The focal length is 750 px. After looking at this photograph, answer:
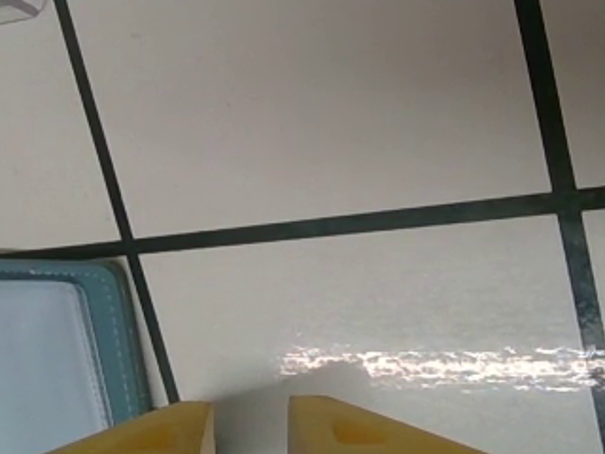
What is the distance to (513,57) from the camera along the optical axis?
128 millimetres

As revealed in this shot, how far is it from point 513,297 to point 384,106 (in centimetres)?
4.2

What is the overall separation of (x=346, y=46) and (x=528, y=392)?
0.242 feet

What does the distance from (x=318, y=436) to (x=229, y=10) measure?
3.77 inches

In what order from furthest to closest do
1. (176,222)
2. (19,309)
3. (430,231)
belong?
(19,309)
(176,222)
(430,231)

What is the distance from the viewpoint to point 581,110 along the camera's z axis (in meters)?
0.127

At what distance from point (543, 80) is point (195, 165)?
7.4 centimetres

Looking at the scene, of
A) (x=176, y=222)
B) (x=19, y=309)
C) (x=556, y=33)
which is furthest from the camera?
(x=19, y=309)

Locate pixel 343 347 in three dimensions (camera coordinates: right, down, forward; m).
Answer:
(0.008, 0.025, 0.163)

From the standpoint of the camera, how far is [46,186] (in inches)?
7.32

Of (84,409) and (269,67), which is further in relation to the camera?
(84,409)

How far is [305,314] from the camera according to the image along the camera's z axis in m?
0.164

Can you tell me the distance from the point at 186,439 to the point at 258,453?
0.356 feet

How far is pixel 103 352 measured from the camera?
187 millimetres

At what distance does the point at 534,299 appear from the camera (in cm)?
14.1

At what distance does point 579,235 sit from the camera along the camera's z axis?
0.440 feet

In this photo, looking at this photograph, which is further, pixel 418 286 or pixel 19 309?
pixel 19 309

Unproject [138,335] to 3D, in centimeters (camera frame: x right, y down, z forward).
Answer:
(-4.1, 2.7, 18.8)

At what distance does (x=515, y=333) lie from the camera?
14.5 cm

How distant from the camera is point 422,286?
0.150 meters

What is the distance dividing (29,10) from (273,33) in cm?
6.6

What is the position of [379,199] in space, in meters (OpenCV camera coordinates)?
(0.015, -0.006, 0.148)

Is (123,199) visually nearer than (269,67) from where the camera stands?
No
